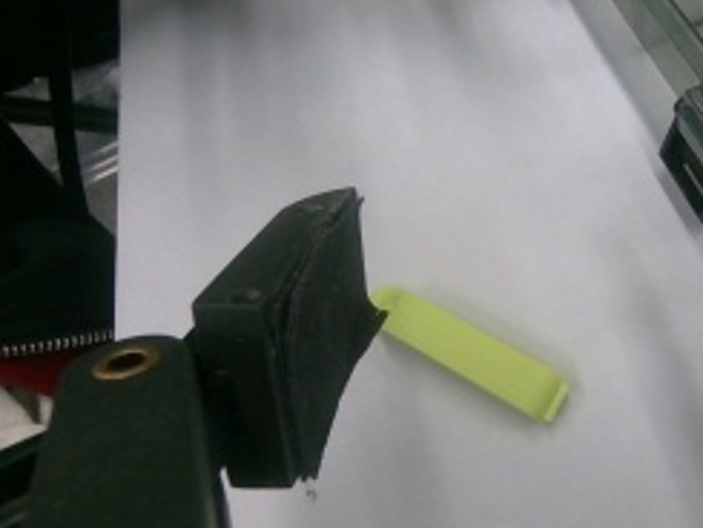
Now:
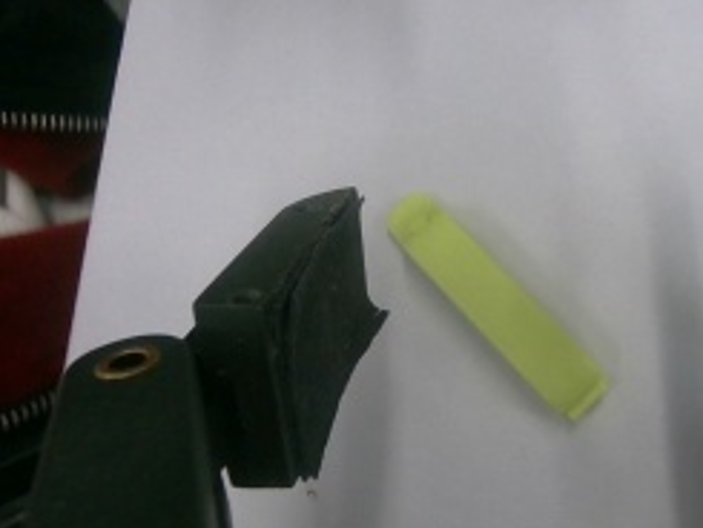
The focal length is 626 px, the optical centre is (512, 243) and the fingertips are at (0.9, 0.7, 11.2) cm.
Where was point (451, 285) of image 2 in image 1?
[425, 344]
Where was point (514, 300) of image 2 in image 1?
[477, 340]
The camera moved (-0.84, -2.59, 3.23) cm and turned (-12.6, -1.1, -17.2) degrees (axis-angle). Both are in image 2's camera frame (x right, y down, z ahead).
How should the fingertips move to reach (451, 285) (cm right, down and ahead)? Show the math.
In image 1: (425, 344)
Lens distortion: small
Corrected for the turn = (425, 344) rotated by (12.6, 1.1, 17.2) degrees = (432, 179)
Disparity in y = 179 - 285 = -106 px
Pixels from centre = 179 - 243 = -64 px
Depth = (focal length × move down - pixels from centre × move ahead) / disparity = (626 × (-2.59) - (-64) × 3.23) / (-106) = (-1621.34 - (-206.72)) / (-106) = -1414.62 / (-106) = 13.3 cm
Right of the camera = (x - centre x) × depth / focal length = (451 - 512) × 13.3 / 626 = -1.3 cm
Down from the camera = (y - centre y) × depth / focal length = (285 - 243) × 13.3 / 626 = 0.9 cm
From the fingertips = (right, down, depth) - fingertips = (-1.3, 0.9, 13.3) - (0.9, 0.7, 11.2) = (-2.2, 0.2, 2.1) cm
Between the fingers? no
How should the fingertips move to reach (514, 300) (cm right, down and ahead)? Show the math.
In image 1: (477, 340)
Lens distortion: small
Corrected for the turn = (477, 340) rotated by (12.6, 1.1, 17.2) degrees = (483, 191)
Disparity in y = 191 - 300 = -109 px
Pixels from centre = 191 - 243 = -52 px
Depth = (focal length × move down - pixels from centre × move ahead) / disparity = (626 × (-2.59) - (-52) × 3.23) / (-109) = (-1621.34 - (-167.96)) / (-109) = -1453.38 / (-109) = 13.3 cm
Right of the camera = (x - centre x) × depth / focal length = (514 - 512) × 13.3 / 626 = 0.0 cm
Down from the camera = (y - centre y) × depth / focal length = (300 - 243) × 13.3 / 626 = 1.2 cm
From the fingertips = (right, down, depth) - fingertips = (0.0, 1.2, 13.3) - (0.9, 0.7, 11.2) = (-0.9, 0.5, 2.1) cm
Between the fingers? no
